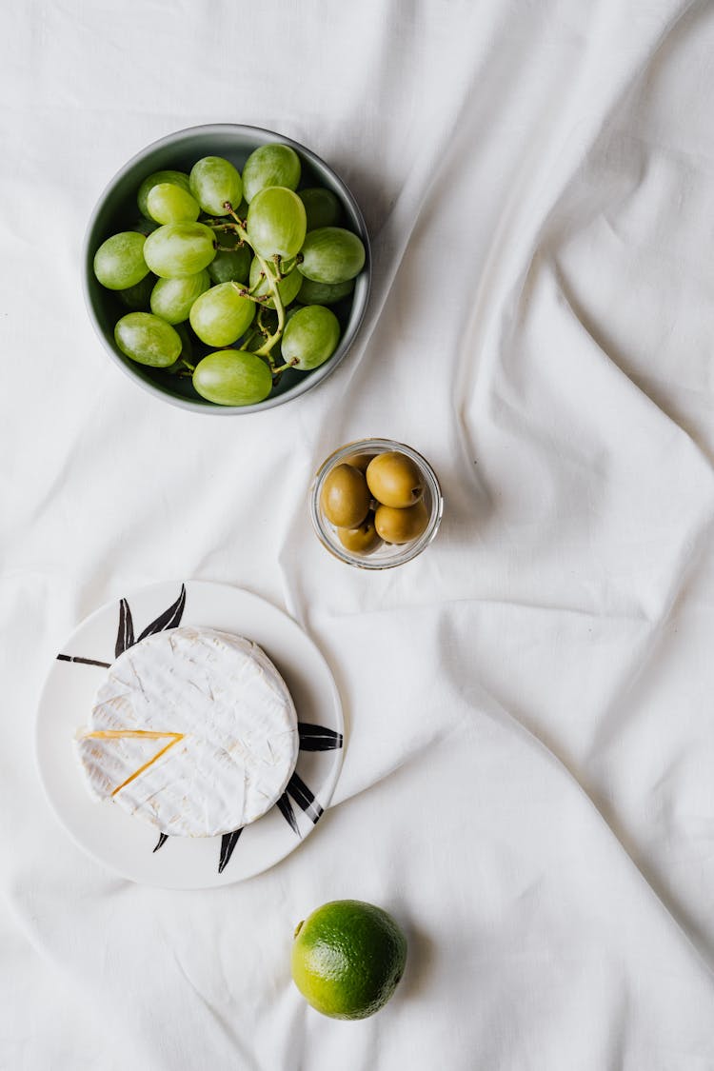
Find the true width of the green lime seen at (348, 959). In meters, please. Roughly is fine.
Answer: roughly 0.06 meters
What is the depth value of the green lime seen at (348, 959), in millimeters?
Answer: Looks like 718 millimeters.
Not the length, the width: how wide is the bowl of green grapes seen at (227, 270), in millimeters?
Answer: Just about 146 millimeters.
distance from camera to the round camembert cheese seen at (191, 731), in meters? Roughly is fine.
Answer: I'd estimate 0.76 meters.
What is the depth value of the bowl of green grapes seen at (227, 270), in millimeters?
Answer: Close to 714 millimeters.
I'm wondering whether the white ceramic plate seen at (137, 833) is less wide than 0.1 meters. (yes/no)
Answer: no
